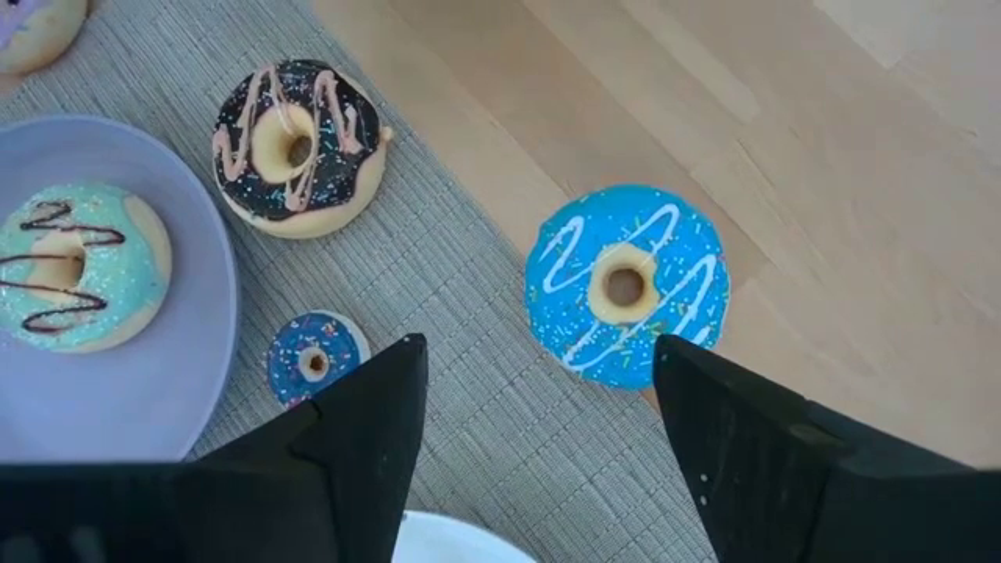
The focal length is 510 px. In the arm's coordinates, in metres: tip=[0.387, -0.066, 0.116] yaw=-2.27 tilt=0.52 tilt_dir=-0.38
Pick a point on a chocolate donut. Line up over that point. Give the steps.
Chocolate donut: pixel (297, 147)
Spot straight below the gripper: (568, 360)
Offset right in the image ≈ -0.132 m
Offset up in the image ≈ 0.102 m
Image right, in the arm's axes = (cos(yaw), sin(yaw)) = (cos(-2.27), sin(-2.27)) = (-0.644, -0.765)
Image up, in the arm's axes = (-sin(yaw), cos(yaw)) = (0.765, -0.644)
Move = offset right × image right + offset up × image up = -0.132 × (-0.644, -0.765) + 0.102 × (0.765, -0.644) = (0.163, 0.035) m
Goal = tip + move = (0.387, -0.066) + (0.163, 0.035) = (0.550, -0.031) m
Distance to move = √(0.163² + 0.035²) = 0.167 m
Already lined up (within 0.02 m)? 0.167 ≥ 0.02, so no
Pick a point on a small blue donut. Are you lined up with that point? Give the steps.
Small blue donut: pixel (313, 360)
Spot straight below the gripper: (568, 360)
Offset right in the image ≈ -0.117 m
Offset up in the image ≈ -0.002 m
Image right, in the arm's axes = (cos(yaw), sin(yaw)) = (cos(-2.27), sin(-2.27)) = (-0.644, -0.765)
Image up, in the arm's axes = (-sin(yaw), cos(yaw)) = (0.765, -0.644)
Move = offset right × image right + offset up × image up = -0.117 × (-0.644, -0.765) + (-0.002) × (0.765, -0.644) = (0.074, 0.091) m
Goal = tip + move = (0.387, -0.066) + (0.074, 0.091) = (0.461, 0.025) m
Distance to move = √(0.074² + 0.091²) = 0.117 m
Lined up (within 0.02 m)? 0.117 ≥ 0.02, so no
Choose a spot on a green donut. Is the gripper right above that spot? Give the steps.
Green donut: pixel (66, 261)
Spot straight below the gripper: (568, 360)
Offset right in the image ≈ -0.237 m
Offset up in the image ≈ 0.044 m
Image right, in the arm's axes = (cos(yaw), sin(yaw)) = (cos(-2.27), sin(-2.27)) = (-0.644, -0.765)
Image up, in the arm's axes = (-sin(yaw), cos(yaw)) = (0.765, -0.644)
Move = offset right × image right + offset up × image up = -0.237 × (-0.644, -0.765) + 0.044 × (0.765, -0.644) = (0.186, 0.153) m
Goal = tip + move = (0.387, -0.066) + (0.186, 0.153) = (0.573, 0.087) m
Distance to move = √(0.186² + 0.153²) = 0.241 m
Lined up (within 0.02 m)? 0.241 ≥ 0.02, so no
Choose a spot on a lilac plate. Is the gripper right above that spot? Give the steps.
Lilac plate: pixel (165, 390)
Spot straight below the gripper: (568, 360)
Offset right in the image ≈ -0.200 m
Offset up in the image ≈ -0.018 m
Image right, in the arm's axes = (cos(yaw), sin(yaw)) = (cos(-2.27), sin(-2.27)) = (-0.644, -0.765)
Image up, in the arm's axes = (-sin(yaw), cos(yaw)) = (0.765, -0.644)
Move = offset right × image right + offset up × image up = -0.200 × (-0.644, -0.765) + (-0.018) × (0.765, -0.644) = (0.115, 0.165) m
Goal = tip + move = (0.387, -0.066) + (0.115, 0.165) = (0.502, 0.099) m
Distance to move = √(0.115² + 0.165²) = 0.201 m
Lined up (within 0.02 m)? 0.201 ≥ 0.02, so no
